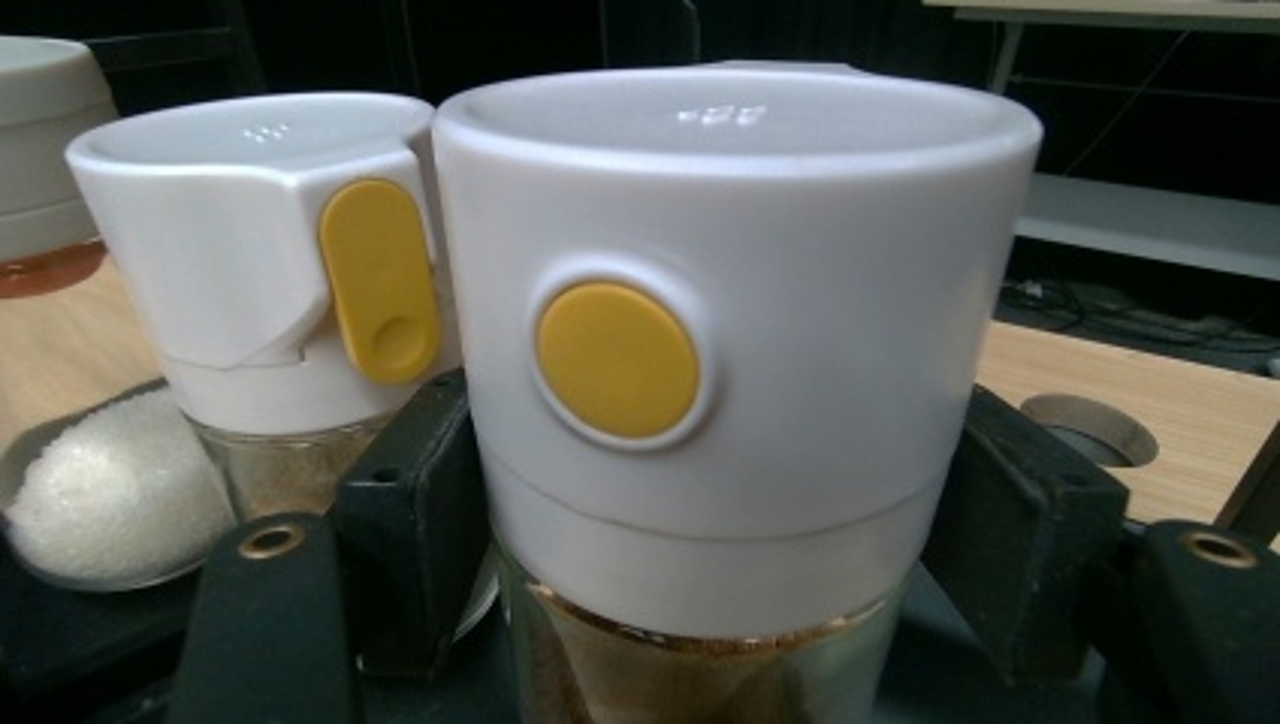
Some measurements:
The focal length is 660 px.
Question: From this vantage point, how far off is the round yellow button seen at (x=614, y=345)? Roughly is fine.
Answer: 4 centimeters

